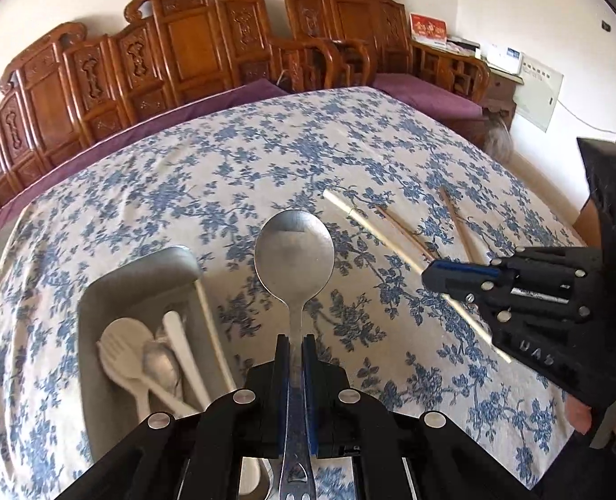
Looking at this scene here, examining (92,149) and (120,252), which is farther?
(92,149)

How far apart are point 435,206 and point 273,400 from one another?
0.317 meters

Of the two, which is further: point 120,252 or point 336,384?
point 120,252

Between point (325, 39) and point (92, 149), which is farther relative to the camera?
point (92, 149)

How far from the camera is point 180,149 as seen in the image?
17.52 inches

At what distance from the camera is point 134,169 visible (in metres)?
0.420

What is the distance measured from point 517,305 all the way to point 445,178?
1.013ft

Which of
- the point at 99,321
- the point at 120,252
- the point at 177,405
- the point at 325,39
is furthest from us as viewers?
the point at 325,39

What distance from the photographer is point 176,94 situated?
0.954 m

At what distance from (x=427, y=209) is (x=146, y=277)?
31.9 cm

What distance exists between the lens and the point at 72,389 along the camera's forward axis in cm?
16.9

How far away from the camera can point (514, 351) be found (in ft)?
0.306

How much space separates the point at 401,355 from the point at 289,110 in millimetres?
519

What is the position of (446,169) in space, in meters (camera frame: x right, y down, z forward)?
(0.218, -0.131, 0.384)

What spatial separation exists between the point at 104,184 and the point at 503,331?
22.84 inches

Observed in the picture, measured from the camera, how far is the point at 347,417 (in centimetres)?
6.9

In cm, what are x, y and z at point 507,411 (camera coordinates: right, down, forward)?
(17.5, 13.2, 15.8)

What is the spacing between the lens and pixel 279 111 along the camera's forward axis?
0.532 meters

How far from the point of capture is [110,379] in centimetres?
17.2

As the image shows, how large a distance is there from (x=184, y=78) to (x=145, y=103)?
0.201 meters

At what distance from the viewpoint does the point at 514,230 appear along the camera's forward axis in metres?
0.297

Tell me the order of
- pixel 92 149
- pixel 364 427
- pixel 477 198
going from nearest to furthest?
pixel 364 427 → pixel 477 198 → pixel 92 149

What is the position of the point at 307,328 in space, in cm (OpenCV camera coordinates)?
(-0.1, 6.5, 22.1)
